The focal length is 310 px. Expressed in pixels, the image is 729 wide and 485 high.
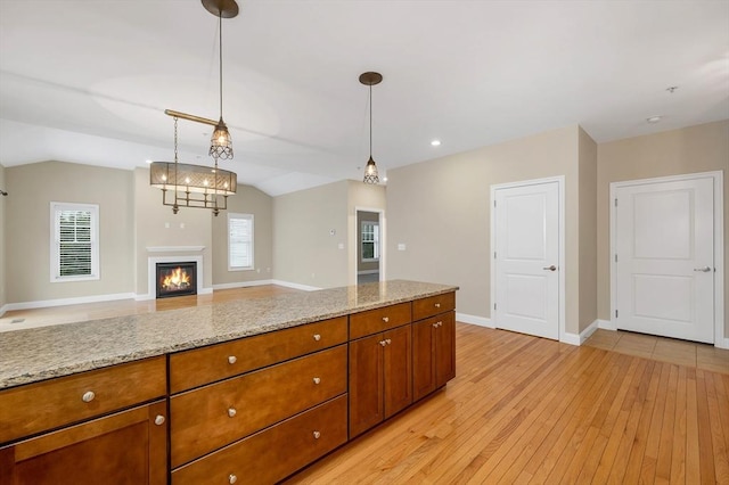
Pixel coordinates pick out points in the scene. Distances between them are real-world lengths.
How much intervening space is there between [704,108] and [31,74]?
6644mm

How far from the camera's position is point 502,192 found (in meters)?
4.54

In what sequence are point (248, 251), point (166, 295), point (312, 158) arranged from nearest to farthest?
point (312, 158) → point (166, 295) → point (248, 251)

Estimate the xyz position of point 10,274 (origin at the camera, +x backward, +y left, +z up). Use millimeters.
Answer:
(-6234, 7075, -649)

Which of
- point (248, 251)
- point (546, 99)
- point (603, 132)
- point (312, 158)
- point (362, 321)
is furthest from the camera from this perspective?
point (248, 251)

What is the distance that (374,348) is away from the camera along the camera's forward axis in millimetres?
2094

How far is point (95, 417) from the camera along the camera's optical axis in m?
1.12

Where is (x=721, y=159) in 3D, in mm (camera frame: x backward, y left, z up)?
(-3744, -4290, 992)

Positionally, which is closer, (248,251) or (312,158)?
(312,158)

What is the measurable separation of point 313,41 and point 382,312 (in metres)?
2.03

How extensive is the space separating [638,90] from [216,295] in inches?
337

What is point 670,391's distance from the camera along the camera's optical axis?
2723 millimetres

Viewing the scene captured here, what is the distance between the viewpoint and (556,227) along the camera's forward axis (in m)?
4.04

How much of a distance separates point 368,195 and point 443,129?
408 cm

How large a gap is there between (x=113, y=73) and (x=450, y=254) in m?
4.67

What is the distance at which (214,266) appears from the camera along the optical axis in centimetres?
891

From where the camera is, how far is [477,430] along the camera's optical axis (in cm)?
221

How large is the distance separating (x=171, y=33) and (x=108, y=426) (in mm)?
2430

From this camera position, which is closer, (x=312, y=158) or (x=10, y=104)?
(x=10, y=104)

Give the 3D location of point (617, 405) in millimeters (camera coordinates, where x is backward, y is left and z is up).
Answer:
(-2514, -2044, -1318)

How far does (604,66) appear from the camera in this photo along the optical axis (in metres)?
2.62

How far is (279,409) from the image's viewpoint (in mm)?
1622
